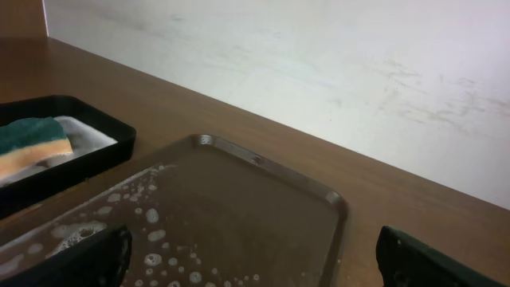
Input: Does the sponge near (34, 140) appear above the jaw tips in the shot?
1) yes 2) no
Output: 1
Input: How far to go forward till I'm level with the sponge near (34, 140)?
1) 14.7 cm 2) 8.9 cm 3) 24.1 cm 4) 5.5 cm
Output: 3
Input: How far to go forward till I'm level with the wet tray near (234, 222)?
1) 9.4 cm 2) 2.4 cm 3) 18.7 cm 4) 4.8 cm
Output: 3
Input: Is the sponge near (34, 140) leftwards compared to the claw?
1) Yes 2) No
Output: 1
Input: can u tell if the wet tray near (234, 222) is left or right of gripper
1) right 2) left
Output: 2
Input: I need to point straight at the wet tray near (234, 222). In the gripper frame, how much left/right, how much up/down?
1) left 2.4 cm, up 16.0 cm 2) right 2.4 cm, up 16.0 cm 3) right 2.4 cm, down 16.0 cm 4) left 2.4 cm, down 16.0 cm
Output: 4
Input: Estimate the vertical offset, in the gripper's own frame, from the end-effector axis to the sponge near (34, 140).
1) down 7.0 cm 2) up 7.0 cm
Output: 1
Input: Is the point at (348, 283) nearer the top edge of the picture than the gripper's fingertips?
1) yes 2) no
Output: 2
